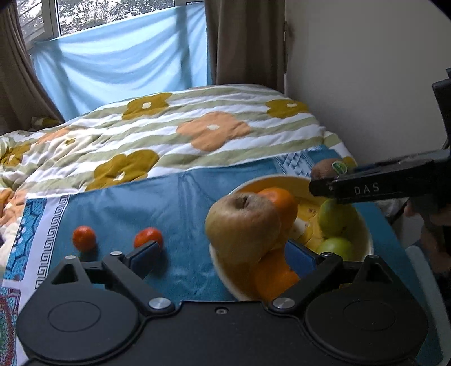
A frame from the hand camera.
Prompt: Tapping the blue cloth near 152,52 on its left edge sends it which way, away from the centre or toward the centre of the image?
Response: Toward the centre

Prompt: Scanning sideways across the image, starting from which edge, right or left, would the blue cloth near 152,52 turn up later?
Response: Right

